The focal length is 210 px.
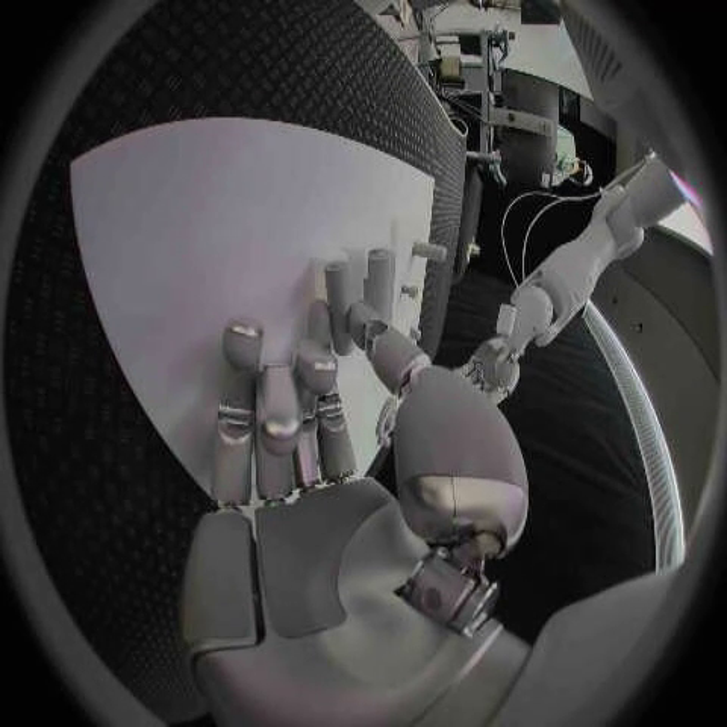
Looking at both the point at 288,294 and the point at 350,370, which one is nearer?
the point at 288,294

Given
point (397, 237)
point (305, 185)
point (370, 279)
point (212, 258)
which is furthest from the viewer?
point (397, 237)

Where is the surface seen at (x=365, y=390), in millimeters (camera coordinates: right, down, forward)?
(10, 28, 251)

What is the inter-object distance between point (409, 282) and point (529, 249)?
1.983 meters

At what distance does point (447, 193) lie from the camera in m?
0.363

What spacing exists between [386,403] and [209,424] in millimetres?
288

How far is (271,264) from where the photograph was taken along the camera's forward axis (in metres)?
0.097

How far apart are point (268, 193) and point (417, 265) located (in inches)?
9.80

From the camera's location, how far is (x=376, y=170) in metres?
0.145

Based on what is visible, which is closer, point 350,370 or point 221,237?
point 221,237

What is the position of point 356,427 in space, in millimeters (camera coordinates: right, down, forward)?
(-2, 69, 261)

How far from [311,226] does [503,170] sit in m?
1.308

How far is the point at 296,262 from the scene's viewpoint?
0.110 meters

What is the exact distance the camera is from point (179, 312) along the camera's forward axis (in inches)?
2.49

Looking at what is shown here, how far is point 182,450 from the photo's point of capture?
0.074 meters

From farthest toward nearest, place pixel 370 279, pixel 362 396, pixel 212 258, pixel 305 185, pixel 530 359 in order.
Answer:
pixel 530 359 > pixel 362 396 > pixel 370 279 > pixel 305 185 > pixel 212 258

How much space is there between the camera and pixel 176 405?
0.227 feet

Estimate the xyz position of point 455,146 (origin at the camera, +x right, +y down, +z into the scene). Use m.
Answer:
(0.224, -0.401, 0.336)

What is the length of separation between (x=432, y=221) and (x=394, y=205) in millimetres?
172

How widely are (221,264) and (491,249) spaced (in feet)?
7.420

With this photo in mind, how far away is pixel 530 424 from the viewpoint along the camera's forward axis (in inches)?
33.87

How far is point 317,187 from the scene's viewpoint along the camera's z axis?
0.343ft
